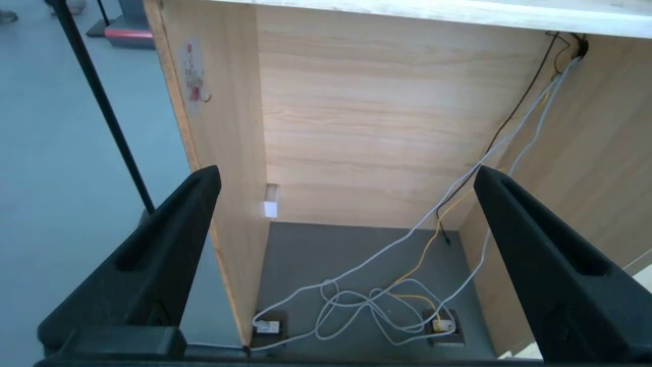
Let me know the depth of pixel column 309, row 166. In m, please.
1.148 m
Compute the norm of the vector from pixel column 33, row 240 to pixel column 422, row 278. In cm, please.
139.4 cm
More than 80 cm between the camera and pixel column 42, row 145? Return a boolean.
true
